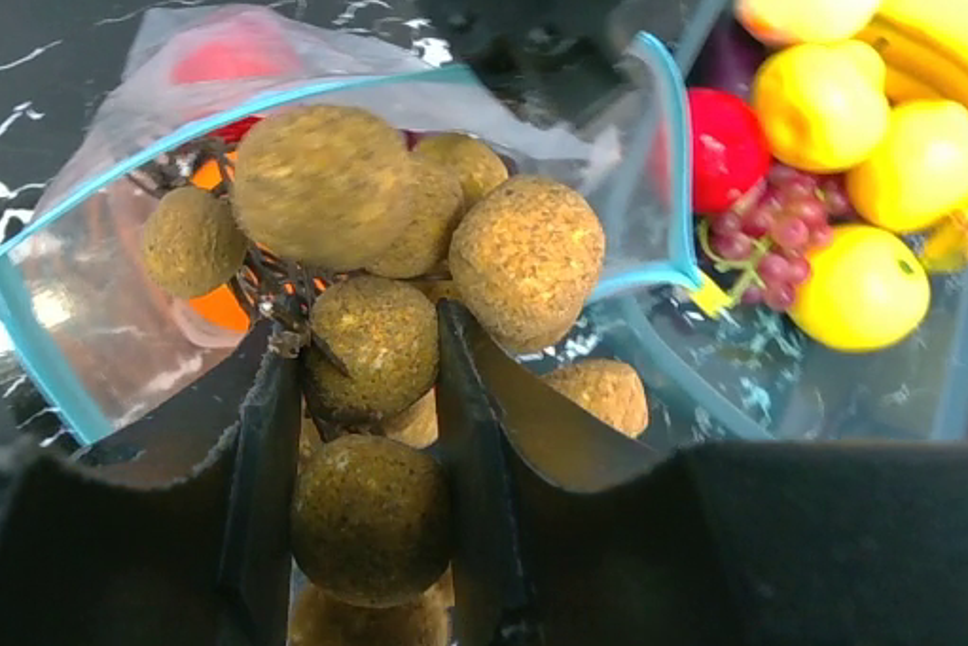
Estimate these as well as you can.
dist the yellow fruit near 866,296 to the banana near 925,23, in inches? -> 6.8 inches
Is the breadth of the yellow fruit near 866,296 smaller than 5.7 inches? -> yes
Where along the depth axis is the yellow fruit near 866,296, counting from the camera, in inches? -> 17.5 inches
